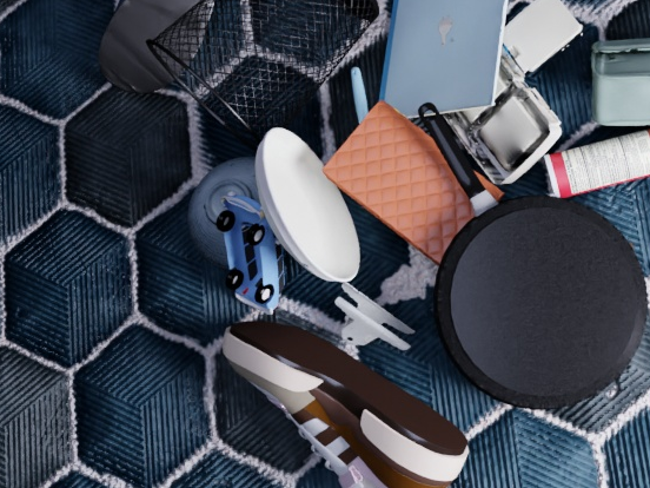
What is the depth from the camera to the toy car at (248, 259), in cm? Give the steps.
Edge pixels: (237, 193), (261, 309)
Physical span across the view ≈ 13.0 cm
Apparent span = √((261 − 237)² + (309 − 193)²) = 118 px
Focal length ≈ 1080 px
Depth = focal length × physical span / apparent span = 1080 × 13.0 / 118 = 119.0 cm
